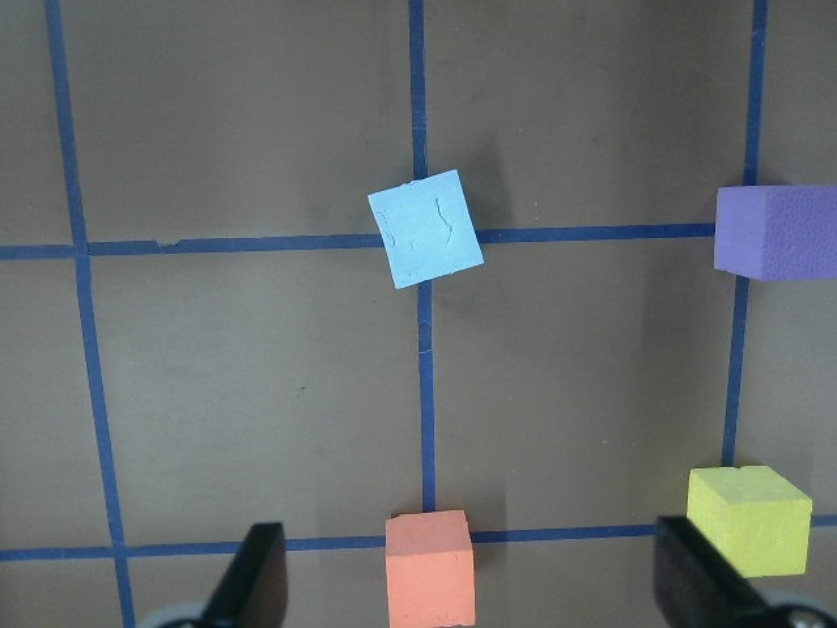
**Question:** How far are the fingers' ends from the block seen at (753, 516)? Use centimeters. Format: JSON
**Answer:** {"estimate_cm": 35.0}

